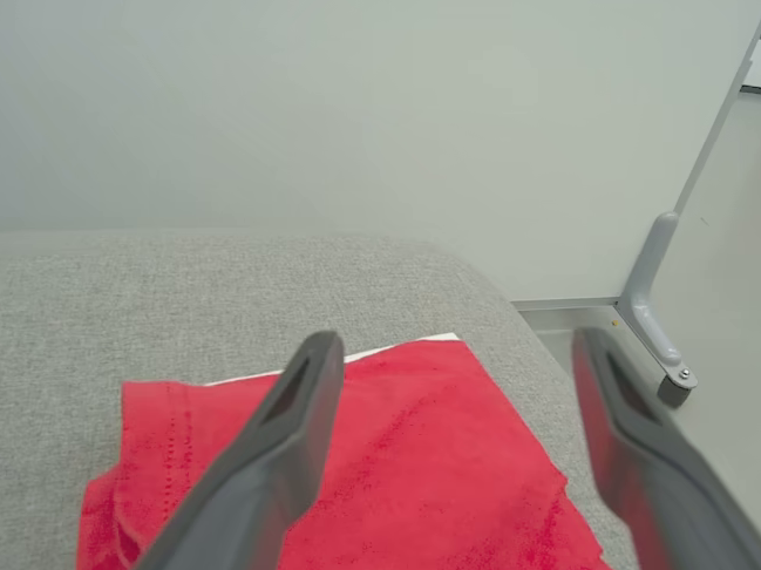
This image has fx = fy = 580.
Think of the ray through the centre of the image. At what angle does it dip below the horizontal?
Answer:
31 deg
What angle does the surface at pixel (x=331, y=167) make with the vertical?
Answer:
2 deg
